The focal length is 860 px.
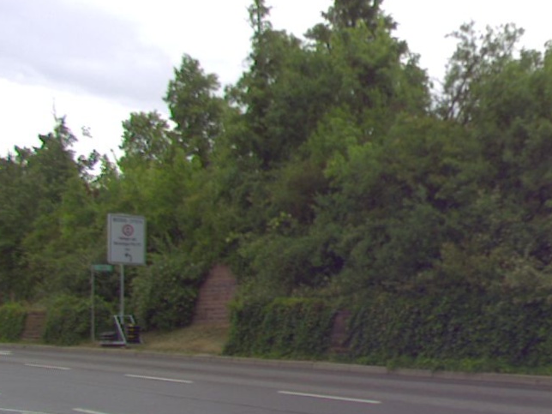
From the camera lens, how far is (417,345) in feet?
57.8

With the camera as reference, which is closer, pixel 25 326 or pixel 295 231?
pixel 295 231

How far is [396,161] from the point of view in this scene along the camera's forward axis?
69.8ft

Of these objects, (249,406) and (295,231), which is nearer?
(249,406)

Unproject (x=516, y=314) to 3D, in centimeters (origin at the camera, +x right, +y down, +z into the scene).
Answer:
(446, 192, 1552)

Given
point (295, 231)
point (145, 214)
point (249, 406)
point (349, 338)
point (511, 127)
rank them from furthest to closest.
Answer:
point (145, 214) → point (295, 231) → point (349, 338) → point (511, 127) → point (249, 406)

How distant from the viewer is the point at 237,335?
23.6m

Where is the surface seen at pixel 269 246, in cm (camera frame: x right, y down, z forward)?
(-14, 106, 2384)

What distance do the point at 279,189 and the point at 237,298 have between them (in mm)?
4987

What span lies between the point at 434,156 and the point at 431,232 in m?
1.80

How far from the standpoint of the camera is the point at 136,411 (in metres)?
13.8

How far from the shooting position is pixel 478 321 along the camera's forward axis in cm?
1639

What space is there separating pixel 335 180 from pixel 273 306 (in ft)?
12.4

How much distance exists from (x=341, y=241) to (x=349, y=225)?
3.74 feet

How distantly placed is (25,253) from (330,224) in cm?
2421

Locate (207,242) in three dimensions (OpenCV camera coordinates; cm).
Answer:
(-220, 120, 3042)

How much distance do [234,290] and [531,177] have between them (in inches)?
537

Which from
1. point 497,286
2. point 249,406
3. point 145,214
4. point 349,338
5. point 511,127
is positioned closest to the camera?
point 249,406

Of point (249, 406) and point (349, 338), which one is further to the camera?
point (349, 338)

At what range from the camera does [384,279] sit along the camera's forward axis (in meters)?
19.9

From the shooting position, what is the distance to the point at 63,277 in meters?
35.4

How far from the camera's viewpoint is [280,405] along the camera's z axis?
13.4 m

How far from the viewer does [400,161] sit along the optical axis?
2093 cm
